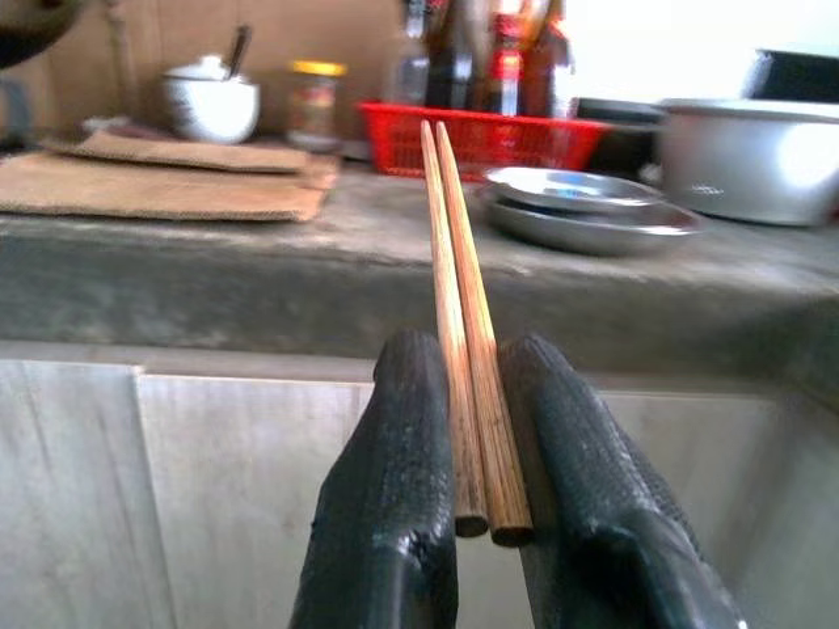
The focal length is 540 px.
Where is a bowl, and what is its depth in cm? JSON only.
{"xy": [216, 112], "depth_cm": 73.4}
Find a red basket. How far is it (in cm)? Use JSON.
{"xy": [488, 140], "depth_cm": 66.2}
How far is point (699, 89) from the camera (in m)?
0.88
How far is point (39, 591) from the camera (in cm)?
46.9
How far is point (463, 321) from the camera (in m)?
0.11
